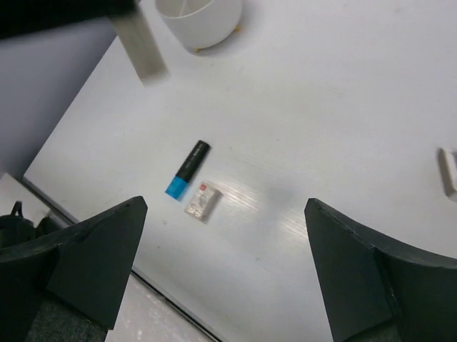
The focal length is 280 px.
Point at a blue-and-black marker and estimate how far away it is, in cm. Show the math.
Position in the image: (187, 169)
Edges: (171, 196), (205, 142)
Apparent size = √((205 - 171)² + (196 - 142)²) = 64 px
True size ≈ 10.3 cm
Depth = focal length × true size / apparent size = 280 × 10.3 / 64 = 45.1 cm
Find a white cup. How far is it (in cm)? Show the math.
Position in the image: (200, 18)
Edges: (167, 26), (236, 26)
Apparent size = 236 - 167 = 69 px
True size ≈ 12.6 cm
Depth = focal length × true size / apparent size = 280 × 12.6 / 69 = 51.1 cm
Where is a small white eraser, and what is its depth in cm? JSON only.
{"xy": [203, 201], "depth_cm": 42.4}
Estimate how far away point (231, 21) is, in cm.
50.0
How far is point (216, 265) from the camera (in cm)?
39.9
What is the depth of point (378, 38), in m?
0.433
